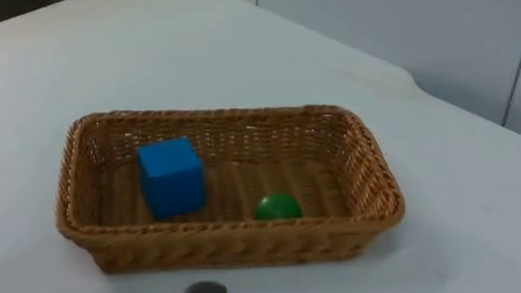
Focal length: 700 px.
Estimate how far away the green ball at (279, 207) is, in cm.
61.7
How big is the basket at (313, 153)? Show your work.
Physical size ≈ 29.5 cm
Opposite edges: (58, 193), (396, 183)
Size in the image = sqrt((396 - 58)^2 + (193 - 183)^2) = 338 px
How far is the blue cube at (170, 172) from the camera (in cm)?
66.1
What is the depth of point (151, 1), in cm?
107.9
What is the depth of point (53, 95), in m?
0.856
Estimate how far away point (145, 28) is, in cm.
100.6
